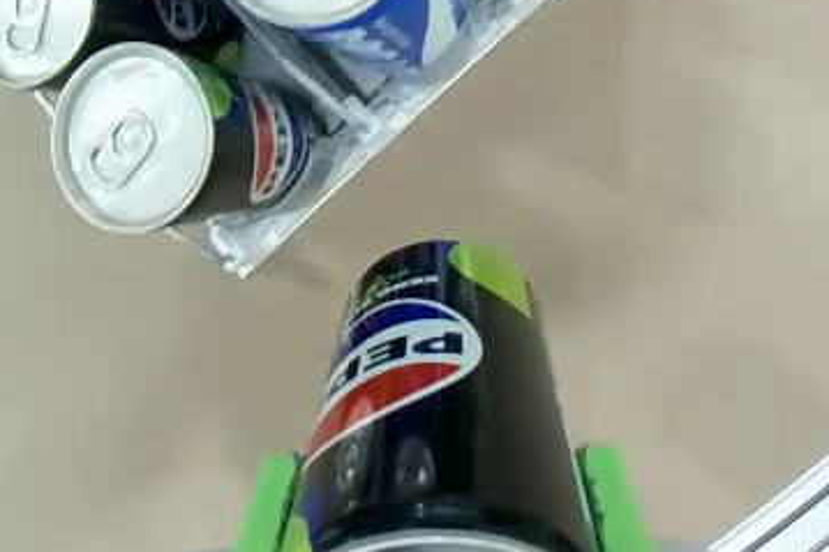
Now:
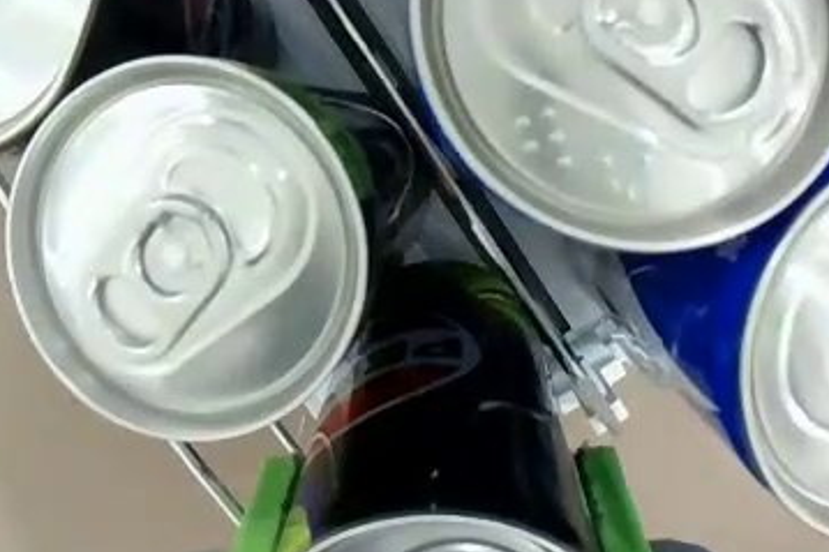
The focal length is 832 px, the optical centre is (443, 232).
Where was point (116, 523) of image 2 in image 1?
[103, 301]
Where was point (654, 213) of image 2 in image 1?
out of view
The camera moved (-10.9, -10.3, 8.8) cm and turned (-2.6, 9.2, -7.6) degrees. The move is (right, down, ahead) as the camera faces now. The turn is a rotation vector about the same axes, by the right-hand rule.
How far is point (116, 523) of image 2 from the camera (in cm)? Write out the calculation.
Same point in image 1: (103, 301)
Lens distortion: too large to triangulate
Depth ≈ 24.5 cm
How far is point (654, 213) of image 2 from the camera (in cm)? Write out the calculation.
Same point in image 1: out of view, so can't triangulate
Depth ≈ 8.8 cm
